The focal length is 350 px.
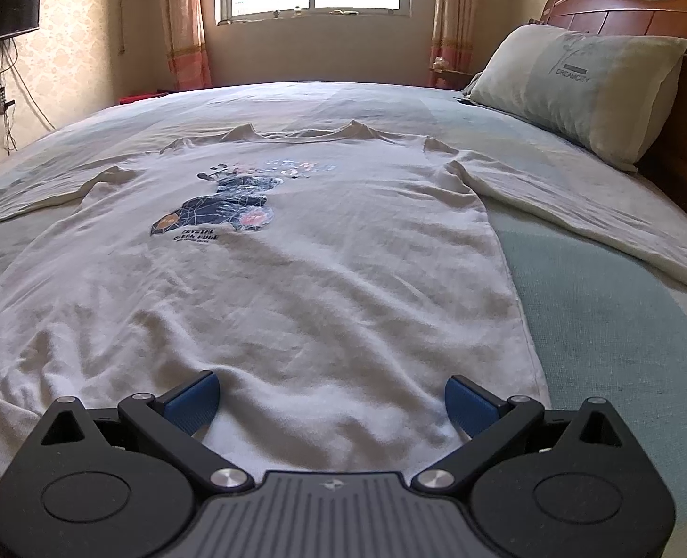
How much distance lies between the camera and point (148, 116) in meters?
0.788

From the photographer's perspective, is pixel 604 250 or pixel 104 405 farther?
pixel 604 250

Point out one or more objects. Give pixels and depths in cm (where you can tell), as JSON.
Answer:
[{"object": "bed", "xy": [618, 329], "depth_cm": 17.4}, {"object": "white long-sleeved shirt", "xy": [270, 273], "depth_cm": 21.1}, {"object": "pale pillow", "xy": [576, 84], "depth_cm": 55.0}, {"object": "wooden headboard", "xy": [628, 14]}]

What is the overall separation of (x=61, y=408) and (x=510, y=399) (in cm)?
13.0

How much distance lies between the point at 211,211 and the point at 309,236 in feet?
0.316

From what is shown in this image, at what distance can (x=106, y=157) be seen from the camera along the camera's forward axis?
0.478m

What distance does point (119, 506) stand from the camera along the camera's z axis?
0.042 metres

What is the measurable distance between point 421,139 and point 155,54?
9.476 ft

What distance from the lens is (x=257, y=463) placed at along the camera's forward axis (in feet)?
0.376

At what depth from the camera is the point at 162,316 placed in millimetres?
176

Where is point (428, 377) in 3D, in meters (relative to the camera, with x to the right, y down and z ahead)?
(0.039, 0.045, 0.153)

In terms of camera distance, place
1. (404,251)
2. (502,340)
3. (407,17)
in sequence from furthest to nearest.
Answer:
(407,17), (404,251), (502,340)

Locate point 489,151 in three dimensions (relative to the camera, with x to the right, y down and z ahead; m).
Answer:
(0.216, -0.189, 0.463)

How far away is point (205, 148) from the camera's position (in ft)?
1.501

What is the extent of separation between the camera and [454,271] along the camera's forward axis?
0.713ft

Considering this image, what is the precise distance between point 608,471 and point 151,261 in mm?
264

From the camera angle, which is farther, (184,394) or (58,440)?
(184,394)

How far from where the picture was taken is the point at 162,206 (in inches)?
11.75
